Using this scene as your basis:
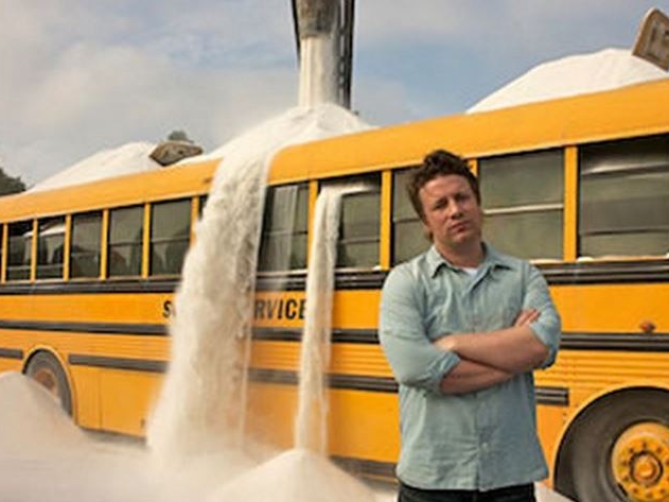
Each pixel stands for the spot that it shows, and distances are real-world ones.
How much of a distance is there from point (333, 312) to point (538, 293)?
12.1 ft

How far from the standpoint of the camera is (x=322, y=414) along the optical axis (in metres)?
5.94

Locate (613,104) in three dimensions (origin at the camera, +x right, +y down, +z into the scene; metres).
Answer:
(1.44, -0.76, 4.85)

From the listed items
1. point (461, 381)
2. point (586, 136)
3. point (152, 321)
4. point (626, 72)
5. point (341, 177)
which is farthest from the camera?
point (626, 72)

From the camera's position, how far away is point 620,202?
4.75 metres

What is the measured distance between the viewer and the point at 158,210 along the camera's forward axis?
738 cm

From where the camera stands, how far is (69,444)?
7.25m

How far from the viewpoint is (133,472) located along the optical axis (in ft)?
20.5

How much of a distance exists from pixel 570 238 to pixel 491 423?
2.84 meters

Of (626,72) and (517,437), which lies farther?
(626,72)

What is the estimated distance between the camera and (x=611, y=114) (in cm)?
483

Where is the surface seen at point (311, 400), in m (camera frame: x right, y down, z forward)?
(-0.15, 0.96, 5.99)

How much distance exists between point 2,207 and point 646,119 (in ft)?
22.3

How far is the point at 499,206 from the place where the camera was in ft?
17.1

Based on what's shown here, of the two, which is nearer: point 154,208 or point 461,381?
point 461,381

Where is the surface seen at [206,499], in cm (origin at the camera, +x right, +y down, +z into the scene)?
(-72, 140, 524)

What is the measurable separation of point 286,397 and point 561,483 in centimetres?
207

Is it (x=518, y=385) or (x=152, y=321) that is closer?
(x=518, y=385)

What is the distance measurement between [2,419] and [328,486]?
10.8 feet

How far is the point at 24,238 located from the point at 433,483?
7513 mm

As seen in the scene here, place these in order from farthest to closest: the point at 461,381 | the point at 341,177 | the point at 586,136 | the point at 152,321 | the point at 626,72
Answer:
the point at 626,72, the point at 152,321, the point at 341,177, the point at 586,136, the point at 461,381

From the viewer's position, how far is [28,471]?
6052 mm

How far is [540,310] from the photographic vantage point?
233cm
